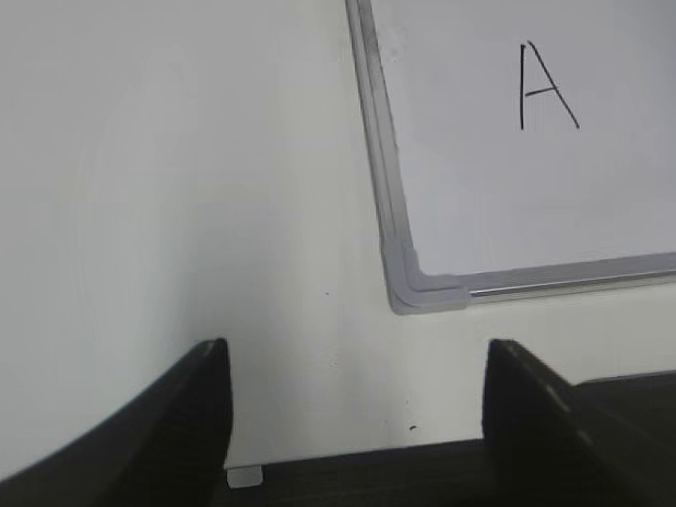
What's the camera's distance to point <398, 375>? 31.8 centimeters
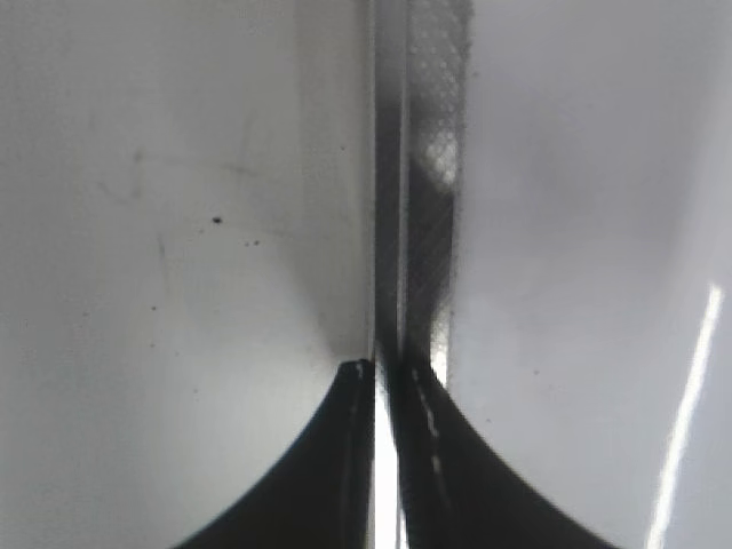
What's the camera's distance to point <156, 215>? 10.9 centimeters
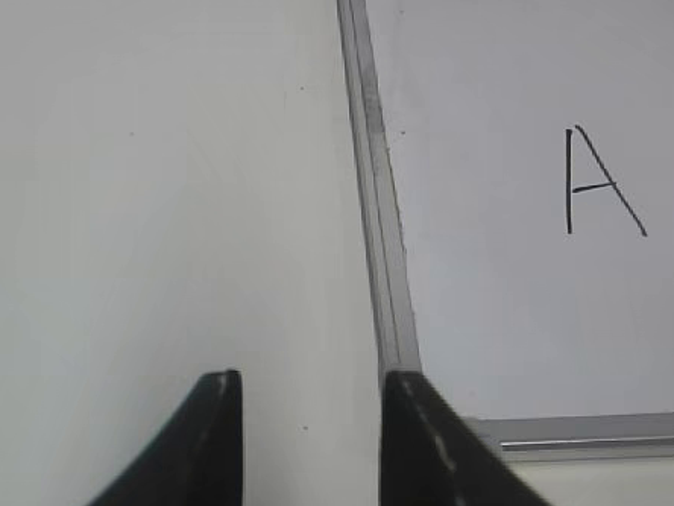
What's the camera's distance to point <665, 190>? 43.3 centimeters
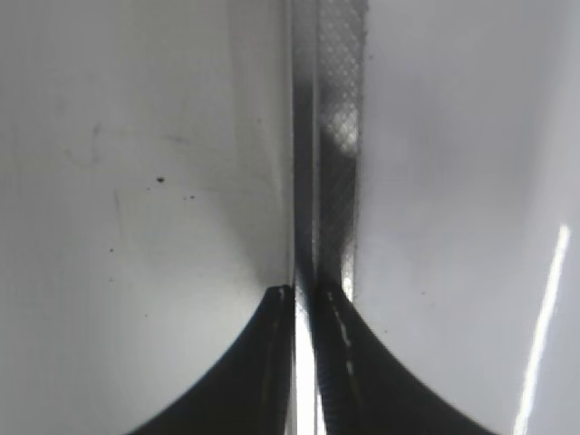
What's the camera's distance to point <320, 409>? 13.2 centimeters
